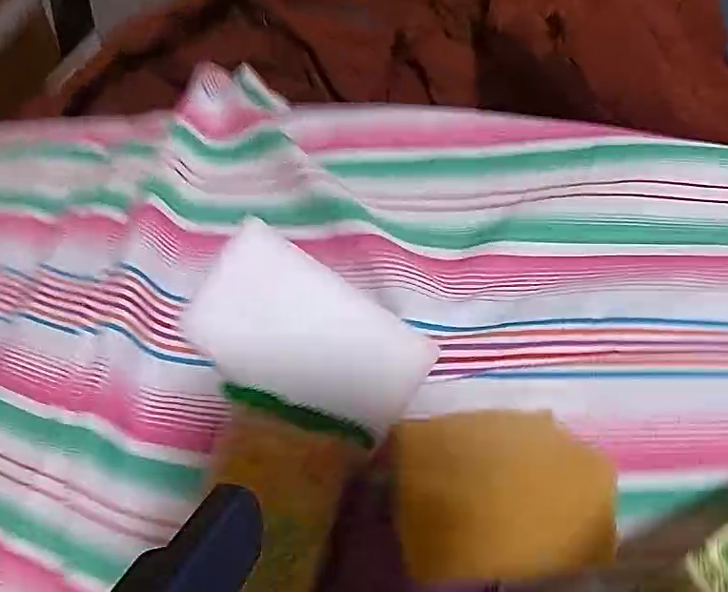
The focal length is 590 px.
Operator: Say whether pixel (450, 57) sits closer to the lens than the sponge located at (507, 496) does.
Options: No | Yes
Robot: No
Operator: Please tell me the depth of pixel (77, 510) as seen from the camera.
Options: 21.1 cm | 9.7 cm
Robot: 21.1 cm
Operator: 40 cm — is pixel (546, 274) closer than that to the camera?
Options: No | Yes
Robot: Yes
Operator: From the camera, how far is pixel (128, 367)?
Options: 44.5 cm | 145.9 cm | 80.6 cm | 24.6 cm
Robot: 24.6 cm
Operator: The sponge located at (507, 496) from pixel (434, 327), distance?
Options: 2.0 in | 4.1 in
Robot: 4.1 in
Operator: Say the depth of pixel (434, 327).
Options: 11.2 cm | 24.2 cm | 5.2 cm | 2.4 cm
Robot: 24.2 cm
